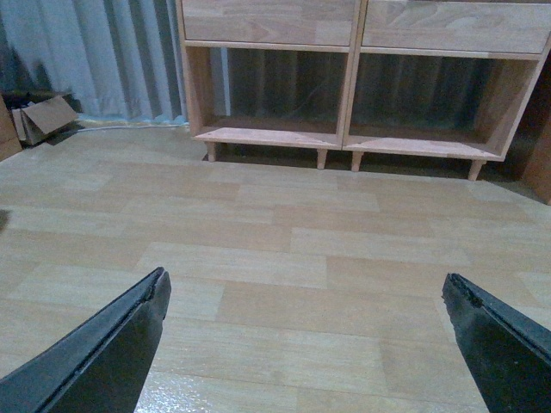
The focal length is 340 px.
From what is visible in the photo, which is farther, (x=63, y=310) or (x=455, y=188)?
(x=455, y=188)

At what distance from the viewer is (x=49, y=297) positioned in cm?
76.3

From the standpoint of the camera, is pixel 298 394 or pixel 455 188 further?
pixel 455 188

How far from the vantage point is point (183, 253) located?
90.6 centimetres

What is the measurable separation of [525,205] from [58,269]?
4.716 feet

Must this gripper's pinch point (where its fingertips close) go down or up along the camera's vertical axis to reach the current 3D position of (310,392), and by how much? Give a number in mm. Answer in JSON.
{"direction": "down", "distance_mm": 300}

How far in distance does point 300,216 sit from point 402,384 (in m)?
0.562

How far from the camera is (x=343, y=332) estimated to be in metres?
0.716

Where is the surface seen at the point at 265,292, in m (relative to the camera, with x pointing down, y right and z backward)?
(0.189, -0.022, -0.804)

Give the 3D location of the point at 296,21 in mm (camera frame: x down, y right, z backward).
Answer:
(-591, 66, -1059)

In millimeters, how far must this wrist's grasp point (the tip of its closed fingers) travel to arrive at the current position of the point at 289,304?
701

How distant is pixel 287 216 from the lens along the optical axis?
107.0cm

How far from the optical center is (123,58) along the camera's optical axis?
1.558m

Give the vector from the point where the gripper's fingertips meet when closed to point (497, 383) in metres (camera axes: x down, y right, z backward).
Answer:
(0.019, 0.043, 0.021)

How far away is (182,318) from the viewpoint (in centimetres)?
73.3

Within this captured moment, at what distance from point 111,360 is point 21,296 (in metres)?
0.886

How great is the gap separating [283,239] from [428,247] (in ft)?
1.327

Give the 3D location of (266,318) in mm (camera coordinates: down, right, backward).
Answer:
(231, -19, -740)

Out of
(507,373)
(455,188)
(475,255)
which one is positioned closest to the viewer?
(507,373)

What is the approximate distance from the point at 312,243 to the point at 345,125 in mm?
339

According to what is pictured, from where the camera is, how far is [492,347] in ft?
0.267

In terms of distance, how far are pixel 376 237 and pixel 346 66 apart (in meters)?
0.573

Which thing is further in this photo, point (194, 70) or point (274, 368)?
point (194, 70)

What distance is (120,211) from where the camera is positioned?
1.066 metres

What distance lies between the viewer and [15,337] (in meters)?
0.674

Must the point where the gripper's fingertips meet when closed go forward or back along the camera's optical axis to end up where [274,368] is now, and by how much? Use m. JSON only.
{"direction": "forward", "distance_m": 0.540}

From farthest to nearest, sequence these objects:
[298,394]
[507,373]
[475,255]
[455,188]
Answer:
1. [455,188]
2. [475,255]
3. [298,394]
4. [507,373]
